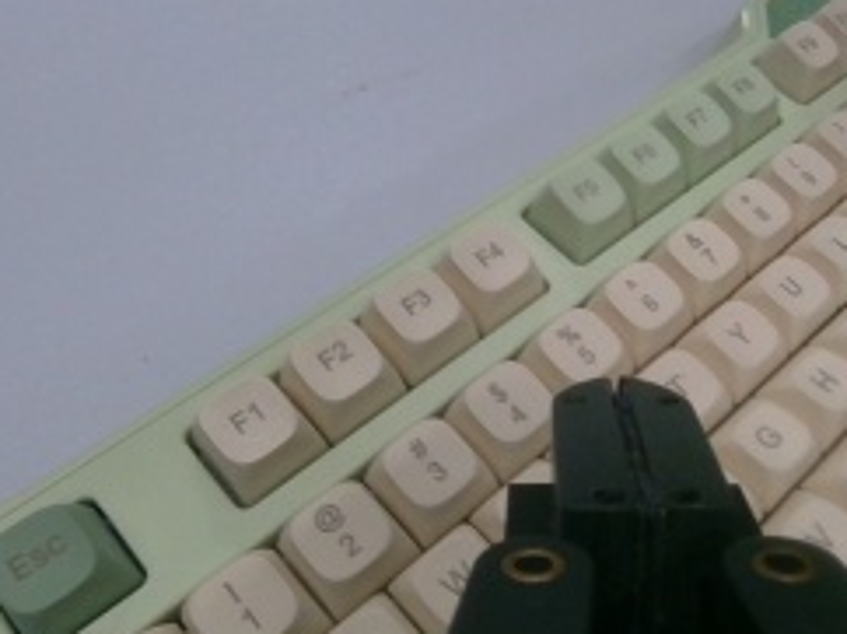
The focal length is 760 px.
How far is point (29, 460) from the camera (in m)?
0.17
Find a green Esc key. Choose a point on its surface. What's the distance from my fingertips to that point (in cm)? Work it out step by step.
Where the fingertips would meet: pixel (600, 450), depth ~ 11.4 cm
Green Esc key: pixel (57, 569), depth ~ 11.8 cm
Ahead = object depth - fingertip depth = 11.8 - 11.4 = 0.4 cm
Right of the fingertips ~ -8.5 cm
Down from the fingertips ~ 1.9 cm
Distance = sqrt(ahead**2 + right**2 + down**2) = sqrt(0.4**2 + (-8.5)**2 + 1.9**2) = 8.7 cm
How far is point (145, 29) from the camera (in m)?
0.25
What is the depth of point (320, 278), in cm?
20.0
